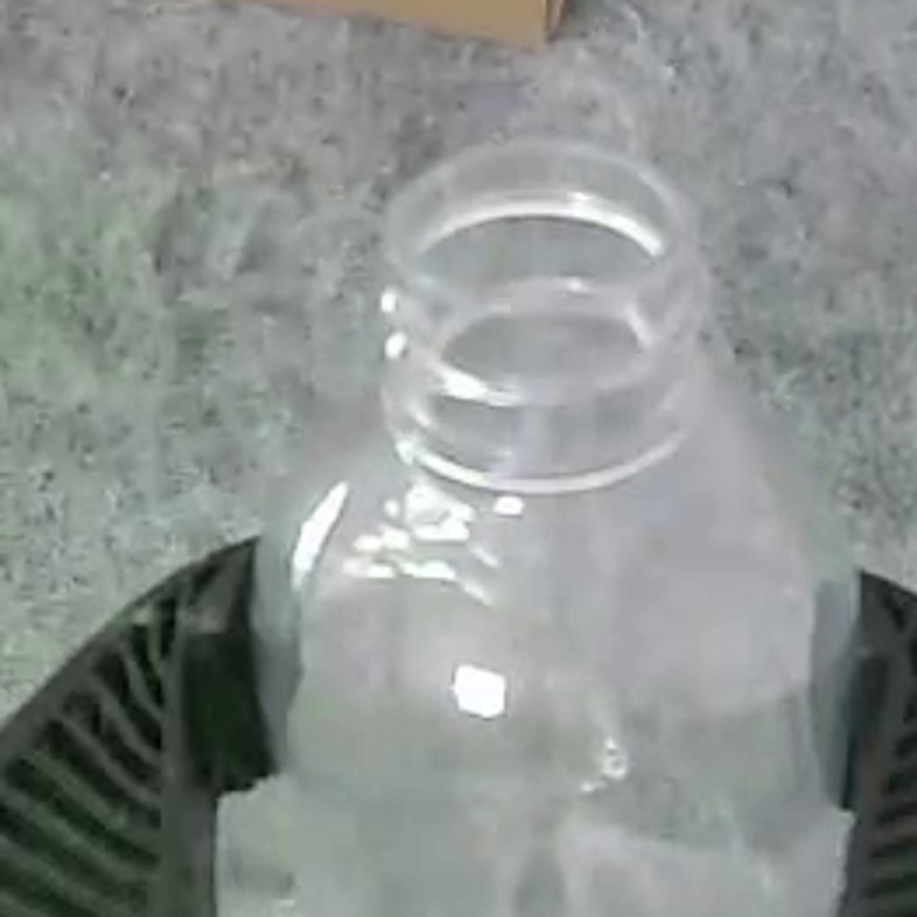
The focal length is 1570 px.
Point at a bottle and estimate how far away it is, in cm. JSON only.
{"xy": [551, 596], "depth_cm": 12.9}
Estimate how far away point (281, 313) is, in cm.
24.6
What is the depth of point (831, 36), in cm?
25.4
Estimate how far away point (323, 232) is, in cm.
24.8
